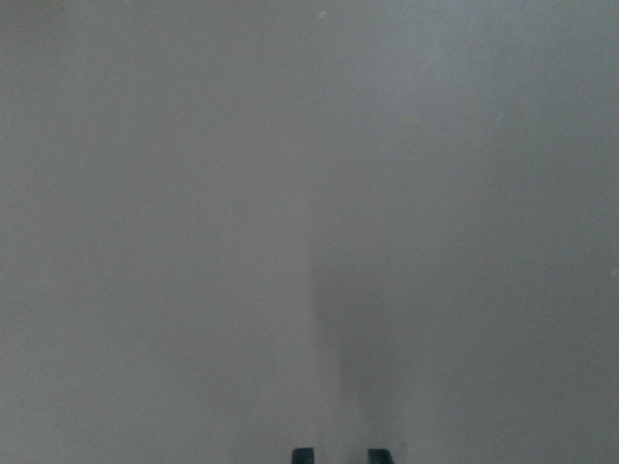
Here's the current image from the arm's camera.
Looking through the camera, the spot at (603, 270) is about 227 millimeters away.
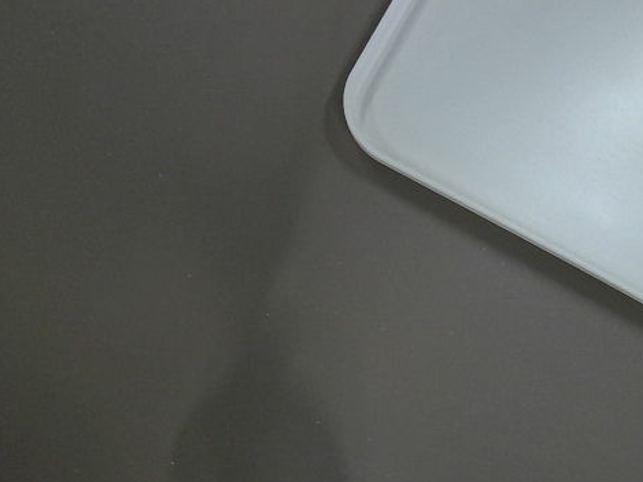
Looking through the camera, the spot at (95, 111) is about 327 millimeters away.
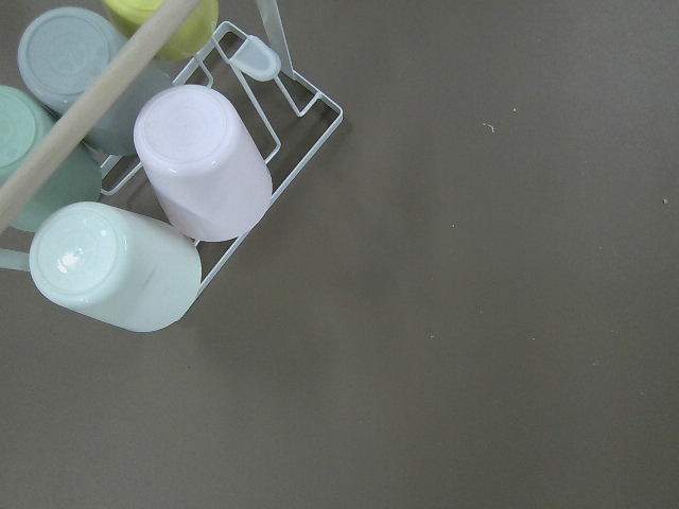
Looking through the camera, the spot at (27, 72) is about 266 millimeters away.
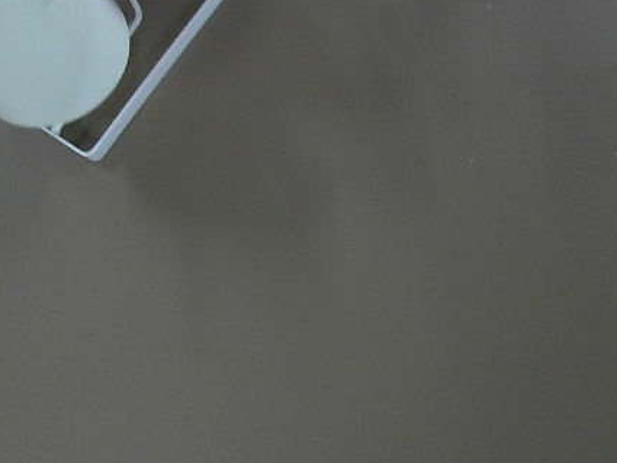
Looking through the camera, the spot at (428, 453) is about 362 millimeters away.
